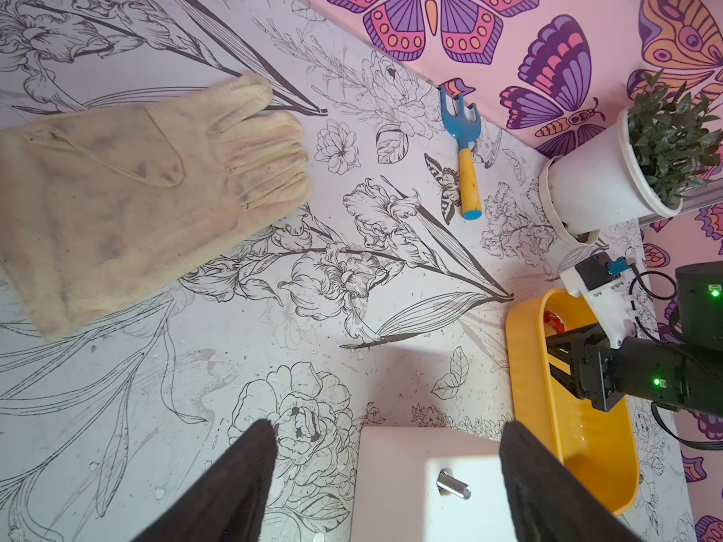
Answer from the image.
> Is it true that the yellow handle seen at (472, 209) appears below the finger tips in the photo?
no
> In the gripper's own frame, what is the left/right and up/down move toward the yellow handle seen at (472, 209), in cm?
right by 11.1 centimetres, then down by 3.2 centimetres
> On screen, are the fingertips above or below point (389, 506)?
above
